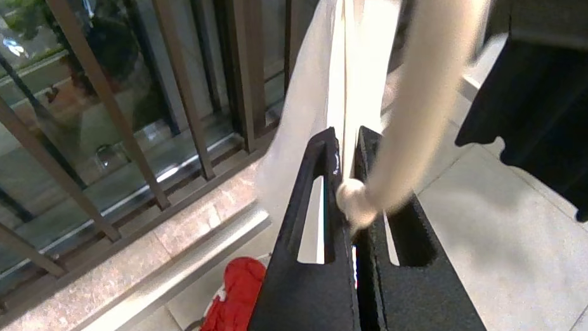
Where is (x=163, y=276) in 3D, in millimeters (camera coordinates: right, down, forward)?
(-355, 301, 1144)

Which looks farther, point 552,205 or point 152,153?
point 552,205

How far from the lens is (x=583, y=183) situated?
0.784 m

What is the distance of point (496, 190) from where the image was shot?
141.2 centimetres

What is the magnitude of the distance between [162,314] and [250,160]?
1.653 ft

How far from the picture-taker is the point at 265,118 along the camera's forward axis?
112.5 centimetres

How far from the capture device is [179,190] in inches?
42.05

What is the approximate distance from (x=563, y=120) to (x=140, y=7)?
0.752m

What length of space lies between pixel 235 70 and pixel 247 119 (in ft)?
0.499

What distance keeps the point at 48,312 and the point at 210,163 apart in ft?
1.632

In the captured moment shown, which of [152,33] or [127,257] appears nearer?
[152,33]

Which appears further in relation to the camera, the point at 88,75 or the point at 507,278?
the point at 507,278

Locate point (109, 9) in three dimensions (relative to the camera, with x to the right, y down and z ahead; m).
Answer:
(-0.276, -0.233, 0.622)

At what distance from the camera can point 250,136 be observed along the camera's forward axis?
1.075 metres

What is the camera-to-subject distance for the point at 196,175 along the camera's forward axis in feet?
3.580

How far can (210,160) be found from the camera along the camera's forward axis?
1041 mm

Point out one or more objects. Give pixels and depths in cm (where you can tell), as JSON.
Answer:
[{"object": "hanger", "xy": [436, 52]}, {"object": "red cloth", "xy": [229, 311], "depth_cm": 87.1}]

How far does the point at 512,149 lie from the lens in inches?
33.27
